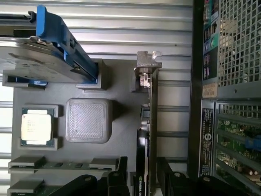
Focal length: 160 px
What's the z-distance of the grey holder plate at pixel (122, 90) from the camera? Round it.
=> About 0.24 m
Determine whether the grey ribbed block at pixel (88, 120) is narrower than 0.06 m. Yes or no?
=> Yes
